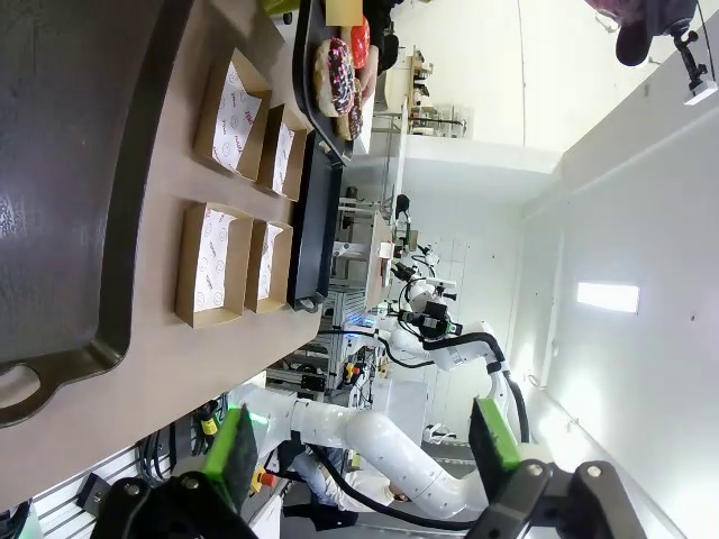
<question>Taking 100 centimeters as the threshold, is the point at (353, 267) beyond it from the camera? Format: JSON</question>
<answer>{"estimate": true}</answer>
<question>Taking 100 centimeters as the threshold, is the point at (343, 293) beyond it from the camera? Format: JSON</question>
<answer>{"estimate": true}</answer>
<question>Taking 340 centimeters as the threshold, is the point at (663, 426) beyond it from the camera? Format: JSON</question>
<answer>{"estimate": false}</answer>
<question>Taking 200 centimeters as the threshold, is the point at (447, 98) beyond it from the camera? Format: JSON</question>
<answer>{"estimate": true}</answer>
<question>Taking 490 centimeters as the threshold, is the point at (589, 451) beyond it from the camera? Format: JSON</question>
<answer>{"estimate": false}</answer>
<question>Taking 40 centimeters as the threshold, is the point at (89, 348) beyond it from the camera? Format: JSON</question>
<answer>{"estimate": false}</answer>
